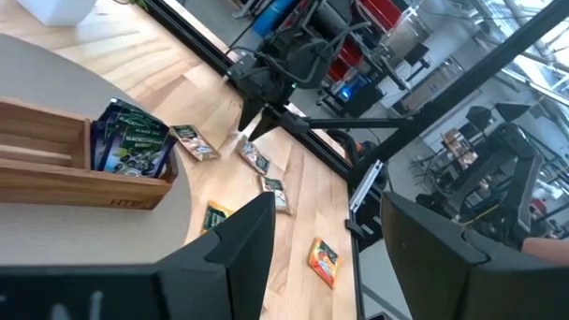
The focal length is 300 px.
### side-to-side offset of the brown wooden tray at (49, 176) from fingertips
22.7 centimetres left

### What distance along the pointing axis separates the jaws from the brown wooden tray?
13.8 centimetres

